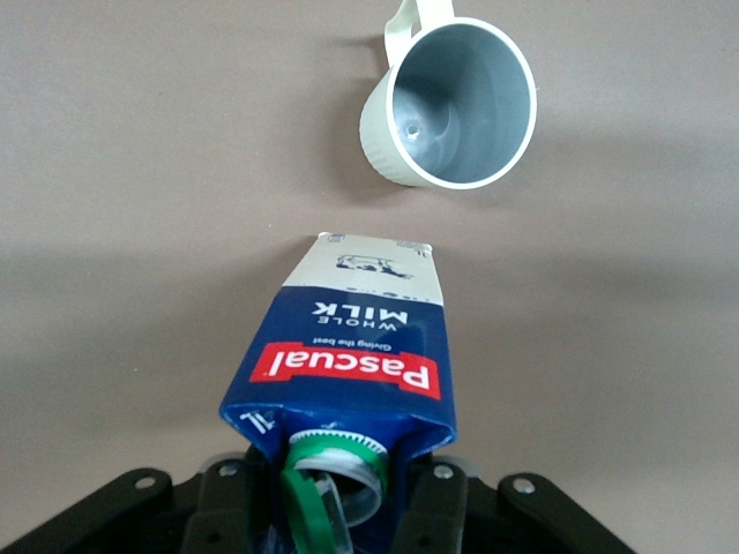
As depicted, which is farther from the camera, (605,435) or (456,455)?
(605,435)

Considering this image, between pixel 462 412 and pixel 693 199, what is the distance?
0.262 metres

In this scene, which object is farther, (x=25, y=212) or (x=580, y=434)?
(x=580, y=434)

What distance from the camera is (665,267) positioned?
14.83 inches

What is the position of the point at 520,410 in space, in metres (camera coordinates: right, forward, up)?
(0.124, 0.376, -0.108)

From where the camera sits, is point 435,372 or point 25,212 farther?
point 25,212

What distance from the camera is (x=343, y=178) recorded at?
0.312 metres

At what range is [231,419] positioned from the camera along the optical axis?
4.95 inches

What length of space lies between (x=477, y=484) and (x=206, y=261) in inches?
9.58

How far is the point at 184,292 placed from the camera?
0.306 meters

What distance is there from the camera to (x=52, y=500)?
0.317m

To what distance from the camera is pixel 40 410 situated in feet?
0.997

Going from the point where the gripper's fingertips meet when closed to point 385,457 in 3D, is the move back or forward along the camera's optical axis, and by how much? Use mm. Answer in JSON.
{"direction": "back", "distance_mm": 37}

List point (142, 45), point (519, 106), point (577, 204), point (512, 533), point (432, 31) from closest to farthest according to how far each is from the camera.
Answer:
point (512, 533) < point (432, 31) < point (519, 106) < point (142, 45) < point (577, 204)

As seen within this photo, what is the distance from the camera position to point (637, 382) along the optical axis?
39.4cm

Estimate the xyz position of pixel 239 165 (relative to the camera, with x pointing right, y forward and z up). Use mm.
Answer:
(-89, 298, 78)

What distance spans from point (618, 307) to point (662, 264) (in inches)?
2.07

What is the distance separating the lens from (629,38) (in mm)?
333

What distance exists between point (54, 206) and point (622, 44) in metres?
0.414

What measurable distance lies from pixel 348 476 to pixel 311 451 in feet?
0.039

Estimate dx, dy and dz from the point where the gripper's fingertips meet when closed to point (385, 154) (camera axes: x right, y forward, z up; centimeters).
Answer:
(1.7, 9.3, 13.6)

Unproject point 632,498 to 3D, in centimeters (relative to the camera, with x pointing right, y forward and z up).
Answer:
(24.5, 41.9, -20.4)

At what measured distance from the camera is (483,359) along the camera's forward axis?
36.0 centimetres

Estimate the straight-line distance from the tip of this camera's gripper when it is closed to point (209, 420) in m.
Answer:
0.200

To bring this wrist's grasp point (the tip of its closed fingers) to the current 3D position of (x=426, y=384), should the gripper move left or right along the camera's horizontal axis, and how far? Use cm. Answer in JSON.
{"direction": "right", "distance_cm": 2.7}

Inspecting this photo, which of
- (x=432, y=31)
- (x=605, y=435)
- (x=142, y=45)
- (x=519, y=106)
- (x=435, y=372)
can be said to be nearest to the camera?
(x=435, y=372)

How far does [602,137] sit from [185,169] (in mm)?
307
